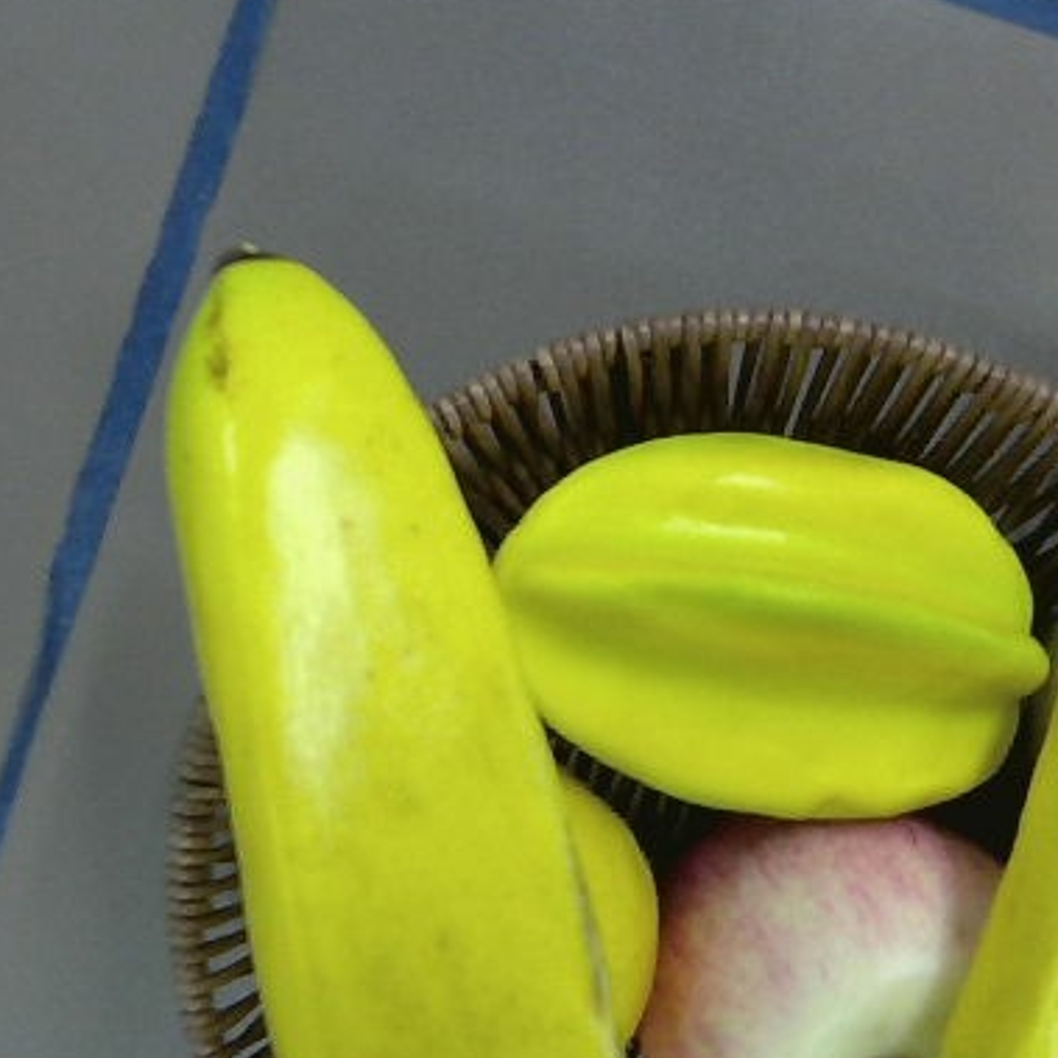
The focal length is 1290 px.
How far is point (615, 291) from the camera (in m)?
0.29
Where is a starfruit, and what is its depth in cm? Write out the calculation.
Location: (774, 626)
Opposite edges: (738, 807), (799, 443)
Span in the image = sqrt((799 - 738)**2 + (807 - 443)**2) = 369 px
Actual span ~ 6.9 cm
Distance from the camera = focal length * actual span / span in the image = 1290 * 6.9 / 369 = 24.1 cm
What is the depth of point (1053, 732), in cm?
22.2
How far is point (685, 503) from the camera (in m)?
0.24
